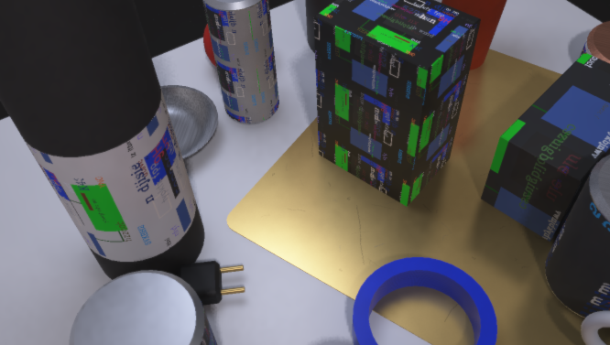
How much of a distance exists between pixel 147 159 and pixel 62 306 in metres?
0.165

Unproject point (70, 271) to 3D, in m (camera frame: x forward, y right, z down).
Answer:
(0.475, -0.187, 0.079)

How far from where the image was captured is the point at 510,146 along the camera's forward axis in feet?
1.446

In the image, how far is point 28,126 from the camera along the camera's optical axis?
1.079 ft

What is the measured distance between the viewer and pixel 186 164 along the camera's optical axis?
0.542 meters

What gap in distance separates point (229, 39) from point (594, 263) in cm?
31.8

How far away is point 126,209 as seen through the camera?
15.19 inches

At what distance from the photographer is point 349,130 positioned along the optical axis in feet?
1.589

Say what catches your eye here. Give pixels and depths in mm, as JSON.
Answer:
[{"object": "can", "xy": [243, 44], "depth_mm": 494}, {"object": "box", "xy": [565, 142], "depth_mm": 435}]

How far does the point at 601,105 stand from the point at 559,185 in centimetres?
7.9

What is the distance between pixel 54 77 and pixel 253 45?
224mm

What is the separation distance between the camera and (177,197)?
16.39 inches

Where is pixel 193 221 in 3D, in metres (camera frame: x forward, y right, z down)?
(0.454, -0.085, 0.037)

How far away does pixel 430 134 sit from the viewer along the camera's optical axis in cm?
45.4

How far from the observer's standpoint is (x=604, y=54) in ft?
1.831
